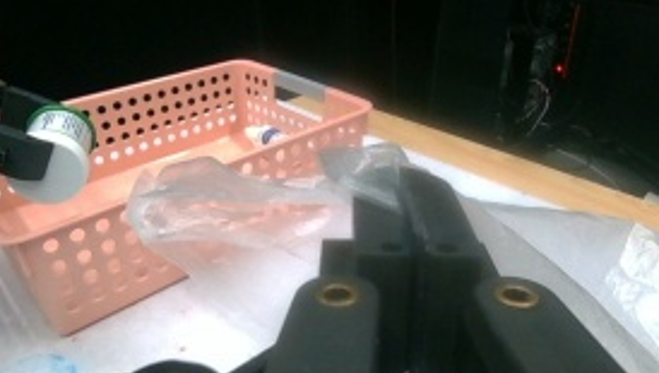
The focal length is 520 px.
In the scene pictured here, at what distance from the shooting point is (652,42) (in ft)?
5.164

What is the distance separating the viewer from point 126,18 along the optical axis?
1.156m

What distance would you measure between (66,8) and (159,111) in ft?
2.275

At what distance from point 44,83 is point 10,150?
930mm

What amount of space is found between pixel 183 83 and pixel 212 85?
1.30 inches

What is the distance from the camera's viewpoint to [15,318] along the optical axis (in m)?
0.352

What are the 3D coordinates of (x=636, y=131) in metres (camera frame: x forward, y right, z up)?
(1.678, 1.016, 0.183)

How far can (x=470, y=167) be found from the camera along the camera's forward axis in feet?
1.708

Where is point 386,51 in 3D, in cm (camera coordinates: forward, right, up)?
(156.3, 17.1, 40.1)

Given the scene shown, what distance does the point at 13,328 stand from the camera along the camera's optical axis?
0.343 meters

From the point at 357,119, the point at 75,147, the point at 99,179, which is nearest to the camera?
the point at 75,147

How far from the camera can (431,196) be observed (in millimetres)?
102

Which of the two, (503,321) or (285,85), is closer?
(503,321)

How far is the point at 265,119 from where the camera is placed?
0.567m

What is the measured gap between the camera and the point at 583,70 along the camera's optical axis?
6.089ft

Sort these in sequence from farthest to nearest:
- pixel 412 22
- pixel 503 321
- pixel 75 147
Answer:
pixel 412 22
pixel 75 147
pixel 503 321

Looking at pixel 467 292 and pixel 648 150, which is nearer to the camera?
pixel 467 292

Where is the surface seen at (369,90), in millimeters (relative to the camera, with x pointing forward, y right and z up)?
(1591, 123, 291)

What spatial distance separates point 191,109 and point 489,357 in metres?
0.528

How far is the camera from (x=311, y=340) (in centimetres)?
6.4

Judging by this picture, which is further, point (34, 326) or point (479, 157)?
point (479, 157)

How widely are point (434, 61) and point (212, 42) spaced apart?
2.078 feet

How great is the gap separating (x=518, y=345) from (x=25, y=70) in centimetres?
118.5
